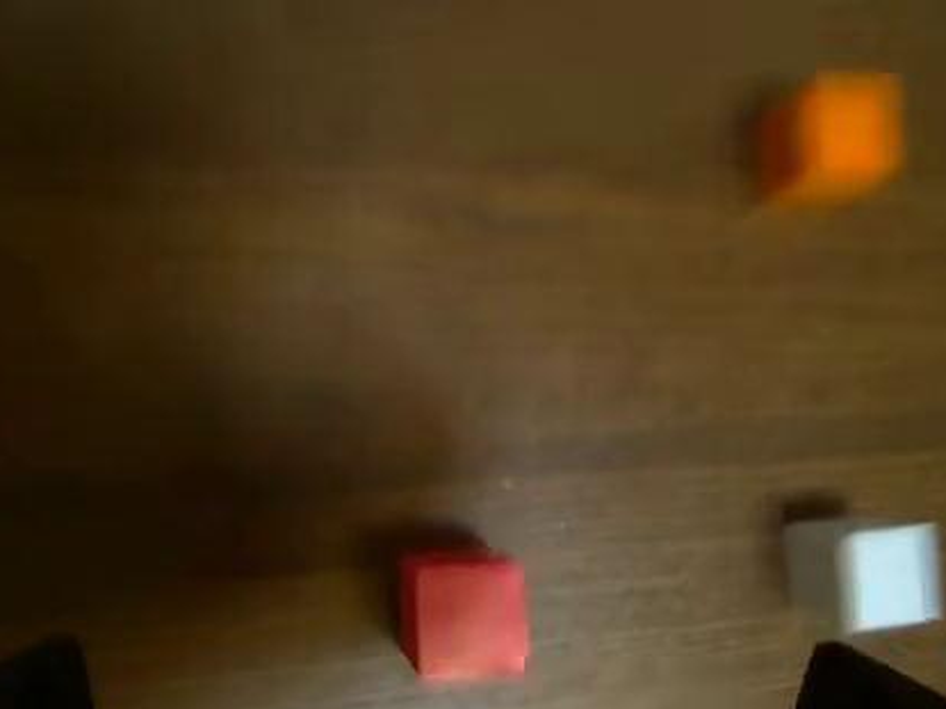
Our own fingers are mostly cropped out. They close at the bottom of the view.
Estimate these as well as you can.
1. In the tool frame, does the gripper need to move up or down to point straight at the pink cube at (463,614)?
down
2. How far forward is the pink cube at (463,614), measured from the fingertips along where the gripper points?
roughly 2.6 inches
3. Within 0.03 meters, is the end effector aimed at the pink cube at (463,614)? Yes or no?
no
